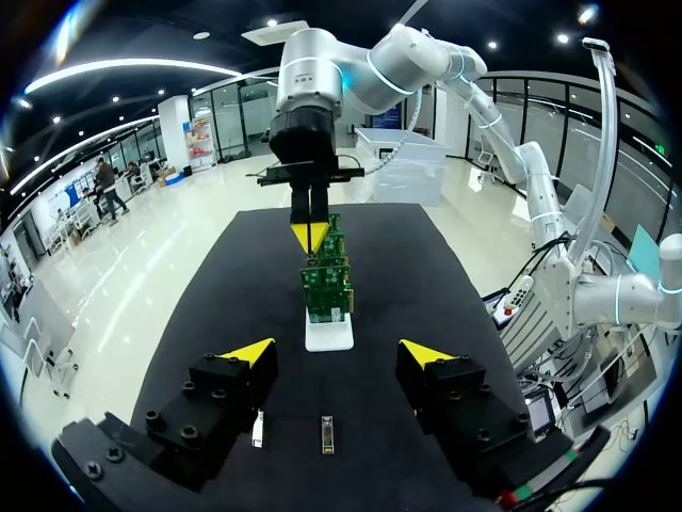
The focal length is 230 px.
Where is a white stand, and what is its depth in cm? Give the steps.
Position in the image: (330, 336)
Endpoints: (306, 330), (352, 330)
Span in the image = 352 − 306 = 46 px
True span ≈ 7.9 cm
Depth = focal length × true span ÷ span in the image = 230 × 7.9 ÷ 46 = 39.5 cm
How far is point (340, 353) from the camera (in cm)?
34.6
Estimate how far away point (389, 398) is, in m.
0.279
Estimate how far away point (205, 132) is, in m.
4.252
